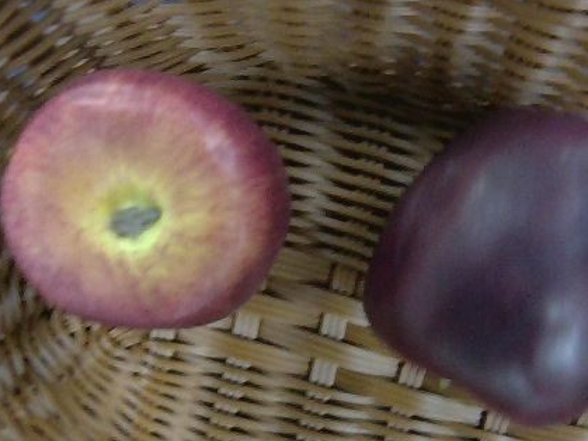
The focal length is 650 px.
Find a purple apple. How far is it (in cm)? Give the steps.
Pixel: (145, 197)
Opposite edges: (8, 166), (284, 235)
Size in the image = sqrt((284 - 8)^2 + (235 - 166)^2) = 284 px
True size ≈ 7.1 cm
Distance = focal length * true size / size in the image = 650 * 7.1 / 284 = 16.2 cm
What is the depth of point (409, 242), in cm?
17.5
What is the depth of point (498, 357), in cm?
16.3
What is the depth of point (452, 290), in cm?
16.6
